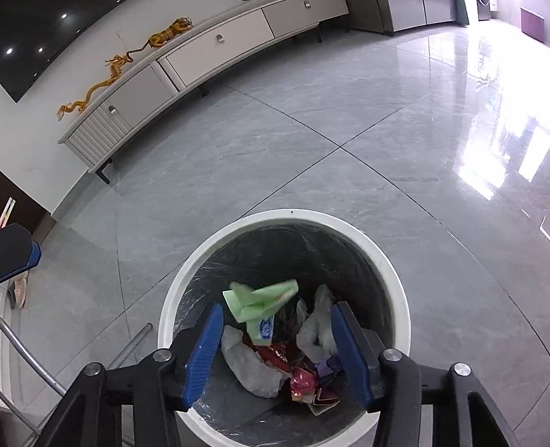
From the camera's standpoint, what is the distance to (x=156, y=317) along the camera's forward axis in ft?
1.888

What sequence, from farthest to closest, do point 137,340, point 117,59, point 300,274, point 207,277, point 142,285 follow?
point 117,59
point 142,285
point 137,340
point 300,274
point 207,277

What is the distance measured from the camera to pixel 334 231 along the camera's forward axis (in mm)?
237

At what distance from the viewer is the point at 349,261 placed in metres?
0.245

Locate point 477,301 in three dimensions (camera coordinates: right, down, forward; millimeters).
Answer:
(388, 139, 342)

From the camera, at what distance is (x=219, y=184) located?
2.498 feet

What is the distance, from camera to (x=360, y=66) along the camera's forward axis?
0.928 m

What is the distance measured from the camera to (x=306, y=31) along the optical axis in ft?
4.264

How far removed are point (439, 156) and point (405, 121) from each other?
178mm

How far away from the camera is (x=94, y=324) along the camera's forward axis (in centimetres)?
64.6

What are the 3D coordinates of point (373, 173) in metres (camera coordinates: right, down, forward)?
(0.247, -0.128, 0.585)

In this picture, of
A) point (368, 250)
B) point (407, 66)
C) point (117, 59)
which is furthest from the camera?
point (117, 59)

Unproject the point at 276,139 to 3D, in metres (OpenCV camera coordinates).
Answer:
(0.006, -0.274, 0.789)

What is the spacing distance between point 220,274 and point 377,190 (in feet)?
1.403

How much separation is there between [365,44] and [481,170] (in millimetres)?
1064

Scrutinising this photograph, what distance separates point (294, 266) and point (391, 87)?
842mm

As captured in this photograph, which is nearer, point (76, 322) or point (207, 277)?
point (207, 277)

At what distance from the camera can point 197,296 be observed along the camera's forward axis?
278mm

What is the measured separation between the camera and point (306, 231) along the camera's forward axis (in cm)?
25.8

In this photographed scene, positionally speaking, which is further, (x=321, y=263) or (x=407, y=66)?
(x=407, y=66)

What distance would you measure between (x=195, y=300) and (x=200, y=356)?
0.690 ft

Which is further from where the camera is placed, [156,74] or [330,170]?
[156,74]

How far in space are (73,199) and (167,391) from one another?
1.892 metres
